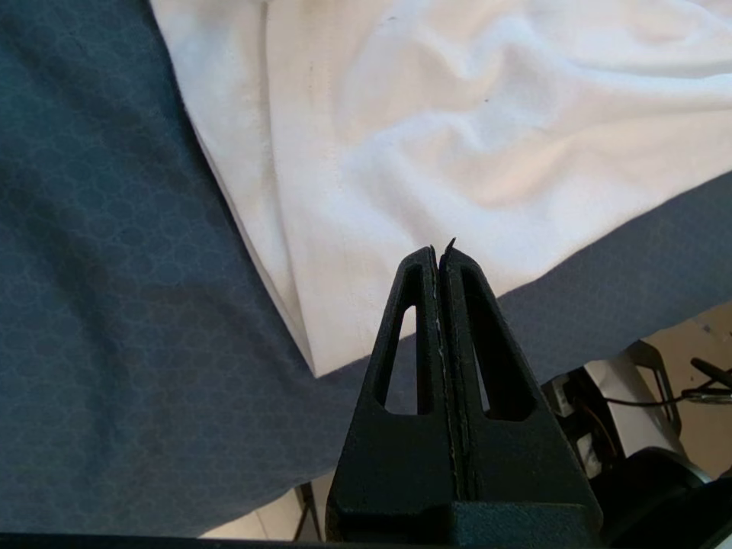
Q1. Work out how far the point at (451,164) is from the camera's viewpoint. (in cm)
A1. Maybe 17.1 centimetres.

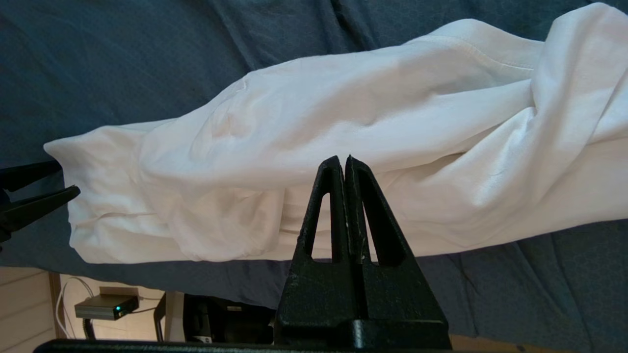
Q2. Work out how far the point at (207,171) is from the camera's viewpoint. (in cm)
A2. Maybe 28.6 centimetres.

